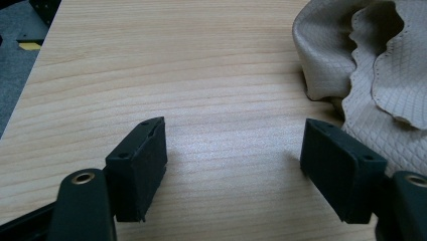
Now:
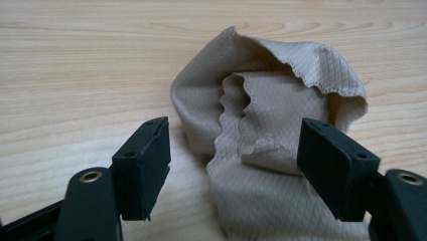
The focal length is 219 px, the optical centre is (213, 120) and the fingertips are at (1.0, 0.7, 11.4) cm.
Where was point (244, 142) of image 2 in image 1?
[377, 83]
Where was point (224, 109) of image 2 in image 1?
[356, 45]
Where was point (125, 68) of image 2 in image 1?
[229, 16]
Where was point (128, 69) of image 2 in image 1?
[232, 17]
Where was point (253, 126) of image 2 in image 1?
[391, 65]
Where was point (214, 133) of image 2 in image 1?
[345, 70]
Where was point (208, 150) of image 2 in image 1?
[335, 90]
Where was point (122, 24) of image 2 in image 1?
out of view
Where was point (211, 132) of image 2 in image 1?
[342, 69]
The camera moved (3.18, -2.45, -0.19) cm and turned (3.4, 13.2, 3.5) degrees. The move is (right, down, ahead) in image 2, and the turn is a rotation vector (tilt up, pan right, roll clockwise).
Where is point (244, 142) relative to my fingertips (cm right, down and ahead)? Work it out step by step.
Match in image 1: (377, 83)
Lens distortion: small
Corrected for the turn = (377, 83) rotated by (-3.4, -13.2, -3.5) degrees = (306, 93)
Shift in x = 306 - 244 = 62 px
Pixels from centre = 306 - 213 = 93 px
Depth = (focal length × move right - pixels from centre × move ahead) / shift = (219 × 3.18 - 93 × (-0.19)) / 62 = (696.42 - (-17.67)) / 62 = 714.09 / 62 = 11.5 cm
Right of the camera = (x - centre x) × depth / focal length = (244 - 213) × 11.5 / 219 = 1.6 cm
Down from the camera = (y - centre y) × depth / focal length = (142 - 120) × 11.5 / 219 = 1.2 cm
Offset = (right, down, depth) - fingertips = (1.6, 1.2, 11.5) - (1.0, 0.7, 11.4) = (0.6, 0.5, 0.1) cm
Between the fingers? yes
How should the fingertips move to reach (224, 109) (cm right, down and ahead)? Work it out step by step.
Match in image 1: (356, 45)
Lens distortion: small
Corrected for the turn = (356, 45) rotated by (-3.4, -13.2, -3.5) degrees = (287, 60)
Shift in x = 287 - 224 = 63 px
Pixels from centre = 287 - 213 = 74 px
Depth = (focal length × move right - pixels from centre × move ahead) / shift = (219 × 3.18 - 74 × (-0.19)) / 63 = (696.42 - (-14.06)) / 63 = 710.48 / 63 = 11.3 cm
Right of the camera = (x - centre x) × depth / focal length = (224 - 213) × 11.3 / 219 = 0.6 cm
Down from the camera = (y - centre y) × depth / focal length = (109 - 120) × 11.3 / 219 = -0.6 cm
Offset = (right, down, depth) - fingertips = (0.6, -0.6, 11.3) - (1.0, 0.7, 11.4) = (-0.4, -1.3, -0.1) cm
Between the fingers? maybe
